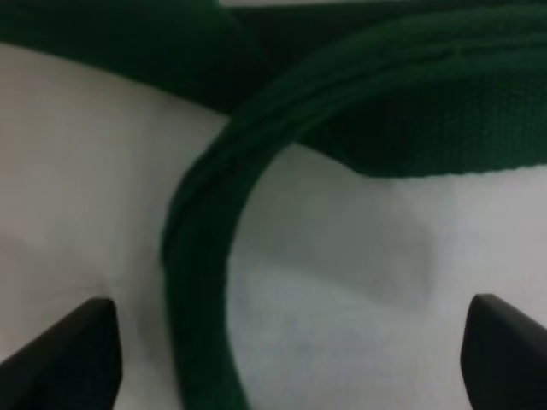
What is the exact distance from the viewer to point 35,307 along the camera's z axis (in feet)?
0.46

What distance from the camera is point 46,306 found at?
0.14 meters

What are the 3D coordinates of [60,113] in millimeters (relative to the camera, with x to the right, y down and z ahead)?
(-54, -24, 129)

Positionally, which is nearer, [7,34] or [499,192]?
[7,34]

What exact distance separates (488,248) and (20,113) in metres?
0.13

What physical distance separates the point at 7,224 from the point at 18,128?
2.5 centimetres

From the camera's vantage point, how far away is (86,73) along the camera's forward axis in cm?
12.7

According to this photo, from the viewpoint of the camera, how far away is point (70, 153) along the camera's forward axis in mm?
132

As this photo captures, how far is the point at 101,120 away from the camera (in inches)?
5.13

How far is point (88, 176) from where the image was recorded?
0.13 metres

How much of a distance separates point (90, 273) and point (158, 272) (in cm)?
1.8

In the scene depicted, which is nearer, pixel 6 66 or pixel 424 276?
pixel 6 66

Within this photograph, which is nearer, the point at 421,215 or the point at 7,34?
the point at 7,34

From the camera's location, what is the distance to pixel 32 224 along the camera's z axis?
0.14 m

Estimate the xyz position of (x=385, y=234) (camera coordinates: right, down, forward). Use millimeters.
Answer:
(31, 7, 148)

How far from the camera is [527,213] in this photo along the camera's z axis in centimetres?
15.1

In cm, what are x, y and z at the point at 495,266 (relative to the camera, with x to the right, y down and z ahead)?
(6.4, 1.7, 15.4)

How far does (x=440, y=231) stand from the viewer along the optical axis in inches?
5.88

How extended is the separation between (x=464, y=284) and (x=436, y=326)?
0.01 m

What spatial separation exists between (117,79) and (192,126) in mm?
21

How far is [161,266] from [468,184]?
0.289 feet
